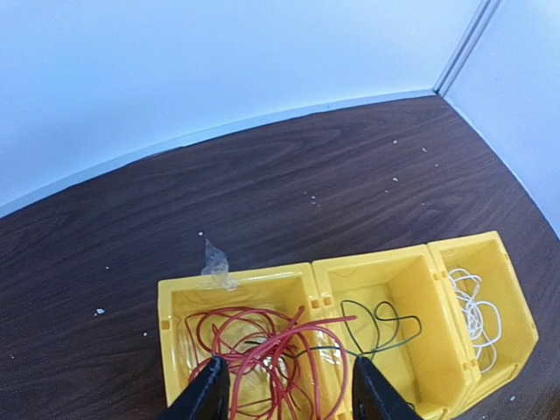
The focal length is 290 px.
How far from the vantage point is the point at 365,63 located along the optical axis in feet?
1.504

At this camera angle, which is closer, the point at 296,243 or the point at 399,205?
the point at 296,243

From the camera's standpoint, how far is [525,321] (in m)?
0.242

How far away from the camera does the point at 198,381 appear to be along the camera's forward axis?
74 millimetres

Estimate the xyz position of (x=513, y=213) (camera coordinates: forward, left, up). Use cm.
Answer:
(43.2, -41.4, 0.9)

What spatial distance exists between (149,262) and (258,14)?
0.315 metres

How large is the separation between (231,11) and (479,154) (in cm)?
51.9

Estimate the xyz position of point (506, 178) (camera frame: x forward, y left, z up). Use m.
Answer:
(0.484, -0.446, 0.083)

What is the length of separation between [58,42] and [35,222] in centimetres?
21.5

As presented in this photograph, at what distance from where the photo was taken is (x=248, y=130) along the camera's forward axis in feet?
1.343

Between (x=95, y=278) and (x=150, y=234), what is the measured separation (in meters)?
0.080

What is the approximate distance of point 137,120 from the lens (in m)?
0.336

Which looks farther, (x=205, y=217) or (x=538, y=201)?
(x=538, y=201)

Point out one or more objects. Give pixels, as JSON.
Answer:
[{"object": "white cable coil", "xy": [475, 310]}]

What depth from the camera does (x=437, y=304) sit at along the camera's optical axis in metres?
0.238

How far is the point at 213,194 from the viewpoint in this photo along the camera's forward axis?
1.123ft

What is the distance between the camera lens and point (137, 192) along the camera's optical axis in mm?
325

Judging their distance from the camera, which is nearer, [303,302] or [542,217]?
[303,302]
